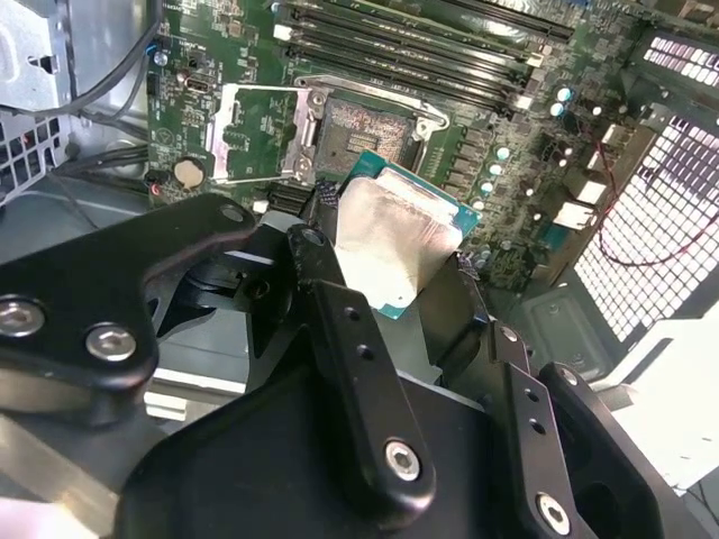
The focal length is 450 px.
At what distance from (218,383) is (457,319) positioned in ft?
0.47

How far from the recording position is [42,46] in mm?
196

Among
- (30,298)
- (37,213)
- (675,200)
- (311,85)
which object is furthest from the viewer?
(37,213)

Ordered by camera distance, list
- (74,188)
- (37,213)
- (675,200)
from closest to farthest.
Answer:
(675,200), (37,213), (74,188)

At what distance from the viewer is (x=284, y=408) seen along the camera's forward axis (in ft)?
0.23

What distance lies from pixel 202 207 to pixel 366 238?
0.06m

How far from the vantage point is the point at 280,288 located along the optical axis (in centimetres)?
10.7

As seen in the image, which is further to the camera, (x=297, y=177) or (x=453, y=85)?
(x=297, y=177)

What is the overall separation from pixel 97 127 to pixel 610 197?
0.36 meters

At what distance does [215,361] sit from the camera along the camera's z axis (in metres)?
0.23

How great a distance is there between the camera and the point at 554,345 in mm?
280

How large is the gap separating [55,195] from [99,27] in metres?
0.12

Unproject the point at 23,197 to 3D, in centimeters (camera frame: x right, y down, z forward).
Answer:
(-23.7, -5.0, 31.3)

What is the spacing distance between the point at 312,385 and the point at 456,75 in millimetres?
251

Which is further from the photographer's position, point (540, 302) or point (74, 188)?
point (74, 188)

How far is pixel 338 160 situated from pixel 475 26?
0.12 metres

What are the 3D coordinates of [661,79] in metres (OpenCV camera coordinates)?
(0.165, -0.103, 0.240)

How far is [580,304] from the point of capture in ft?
0.97

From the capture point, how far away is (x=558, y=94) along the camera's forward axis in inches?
10.72

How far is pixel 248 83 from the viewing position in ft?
0.92

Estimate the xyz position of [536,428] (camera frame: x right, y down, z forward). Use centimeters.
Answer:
(3.4, 3.0, 8.3)

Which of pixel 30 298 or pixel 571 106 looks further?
pixel 571 106

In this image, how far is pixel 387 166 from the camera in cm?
14.3
